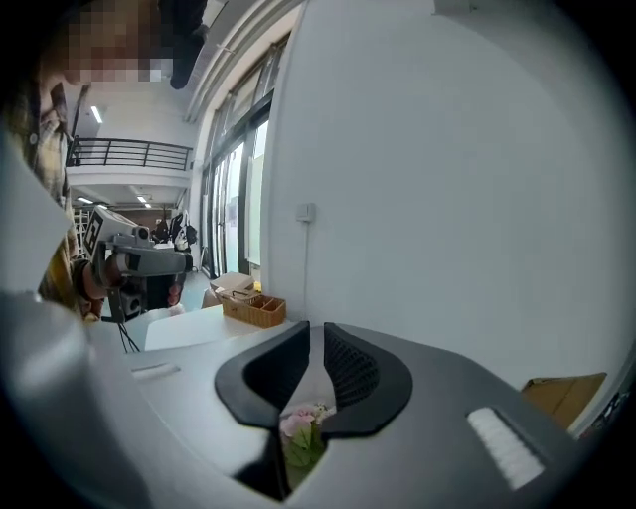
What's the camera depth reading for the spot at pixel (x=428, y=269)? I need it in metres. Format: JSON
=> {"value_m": 0.412}
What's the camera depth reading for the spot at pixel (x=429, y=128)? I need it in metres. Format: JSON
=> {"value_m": 0.352}
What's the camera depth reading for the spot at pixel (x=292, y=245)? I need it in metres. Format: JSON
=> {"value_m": 0.766}
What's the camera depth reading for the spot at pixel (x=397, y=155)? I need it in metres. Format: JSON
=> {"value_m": 0.436}
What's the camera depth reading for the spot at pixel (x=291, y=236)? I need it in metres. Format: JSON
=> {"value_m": 0.763}
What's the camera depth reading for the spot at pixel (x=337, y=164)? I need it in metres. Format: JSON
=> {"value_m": 0.578}
